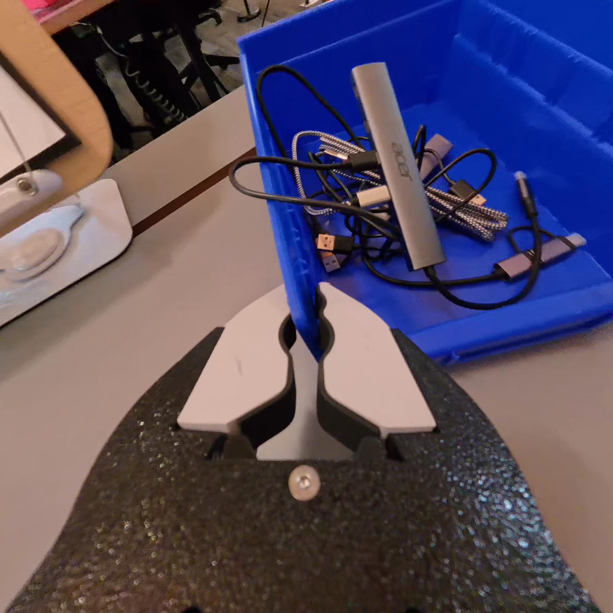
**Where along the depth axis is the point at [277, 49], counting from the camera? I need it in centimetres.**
Around 22.8 centimetres.

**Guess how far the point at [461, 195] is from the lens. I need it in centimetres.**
Around 20.4 centimetres.

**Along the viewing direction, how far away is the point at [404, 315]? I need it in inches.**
Around 7.4 inches.

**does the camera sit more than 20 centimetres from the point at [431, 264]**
No.

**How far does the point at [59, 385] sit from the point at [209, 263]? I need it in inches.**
Around 6.7 inches.

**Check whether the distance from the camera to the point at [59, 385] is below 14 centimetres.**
No.

